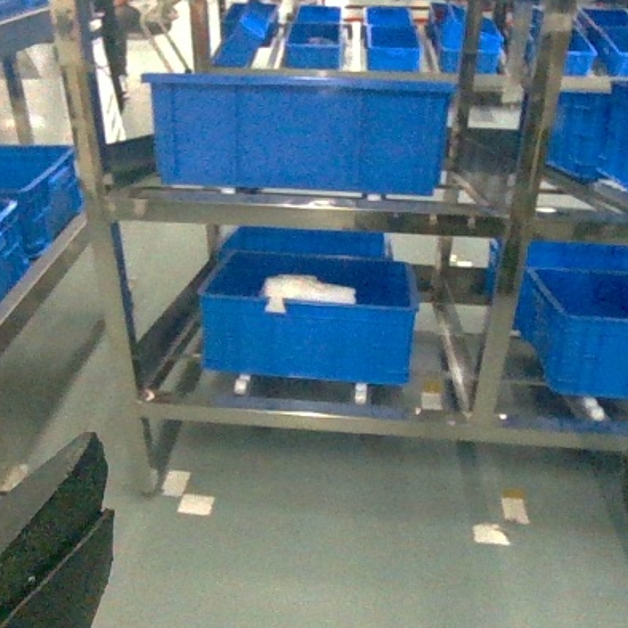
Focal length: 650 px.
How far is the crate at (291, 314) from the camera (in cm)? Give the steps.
Real size ≈ 40.7 cm
Opposite edges: (201, 308), (413, 324)
Apparent size = √((413 - 201)² + (324 - 308)²) = 213 px
Distance = focal length · real size / apparent size = 650 · 40.7 / 213 = 124.2 cm
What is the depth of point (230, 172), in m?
1.03
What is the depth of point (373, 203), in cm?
101.1
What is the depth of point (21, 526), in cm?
7.6
